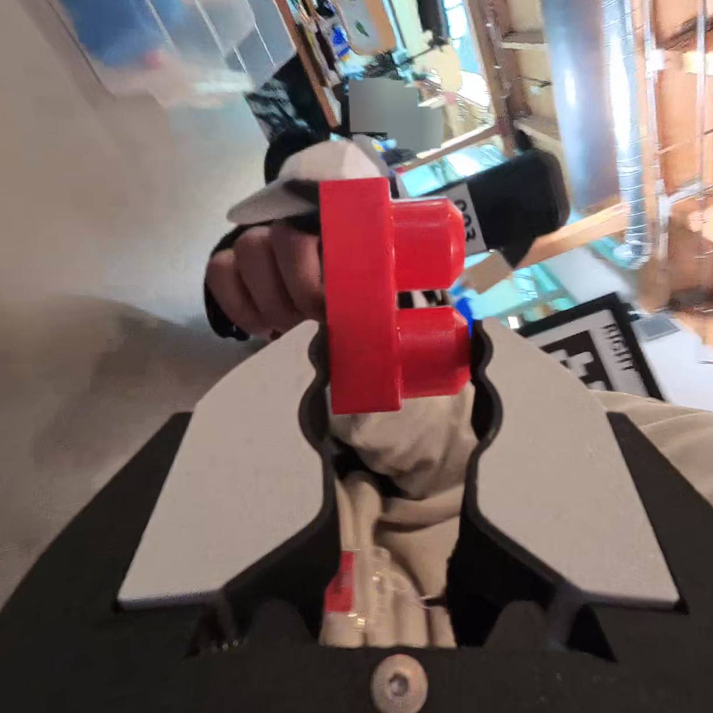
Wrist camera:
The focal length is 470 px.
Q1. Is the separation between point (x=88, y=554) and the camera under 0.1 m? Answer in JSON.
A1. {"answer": true}

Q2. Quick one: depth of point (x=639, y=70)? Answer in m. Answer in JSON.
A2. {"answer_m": 3.234}

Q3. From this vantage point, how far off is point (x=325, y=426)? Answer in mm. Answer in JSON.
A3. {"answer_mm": 109}

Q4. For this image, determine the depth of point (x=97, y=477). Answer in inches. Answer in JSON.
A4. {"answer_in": 7.2}

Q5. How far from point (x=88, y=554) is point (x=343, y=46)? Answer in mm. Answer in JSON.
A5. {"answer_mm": 3061}

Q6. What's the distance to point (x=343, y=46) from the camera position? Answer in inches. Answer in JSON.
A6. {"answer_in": 102.5}

